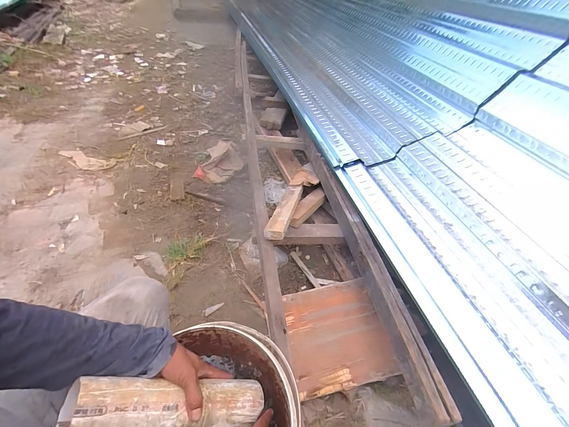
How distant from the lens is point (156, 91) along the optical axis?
6.364ft

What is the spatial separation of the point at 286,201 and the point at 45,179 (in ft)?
3.66

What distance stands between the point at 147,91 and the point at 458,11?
1913 millimetres

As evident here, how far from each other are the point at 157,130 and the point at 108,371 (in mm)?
1469

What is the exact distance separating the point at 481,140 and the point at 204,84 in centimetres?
191.4

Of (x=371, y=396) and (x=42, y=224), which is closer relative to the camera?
(x=371, y=396)

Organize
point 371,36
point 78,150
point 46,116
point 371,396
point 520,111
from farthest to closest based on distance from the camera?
point 371,36 → point 46,116 → point 78,150 → point 520,111 → point 371,396

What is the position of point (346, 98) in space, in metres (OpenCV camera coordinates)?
(0.315, -0.583, 1.363)

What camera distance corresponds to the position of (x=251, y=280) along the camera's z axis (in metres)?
0.98

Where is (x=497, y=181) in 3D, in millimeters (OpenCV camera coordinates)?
(688, -104, 866)

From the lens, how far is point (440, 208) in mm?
877

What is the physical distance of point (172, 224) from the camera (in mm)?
1117

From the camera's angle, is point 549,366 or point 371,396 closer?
point 549,366

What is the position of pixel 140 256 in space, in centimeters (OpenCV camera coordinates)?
(-53.3, 16.0, 99.4)

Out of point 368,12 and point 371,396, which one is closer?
point 371,396

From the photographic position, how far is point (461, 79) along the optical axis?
112.2 cm

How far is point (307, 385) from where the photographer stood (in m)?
0.74

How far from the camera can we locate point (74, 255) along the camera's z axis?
37.56 inches

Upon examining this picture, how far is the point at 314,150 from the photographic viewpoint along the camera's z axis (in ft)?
4.05

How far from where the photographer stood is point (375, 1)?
1.91 m

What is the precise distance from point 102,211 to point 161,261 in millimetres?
361

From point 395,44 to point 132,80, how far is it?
1.83m

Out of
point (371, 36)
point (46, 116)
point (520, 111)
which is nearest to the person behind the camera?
point (520, 111)
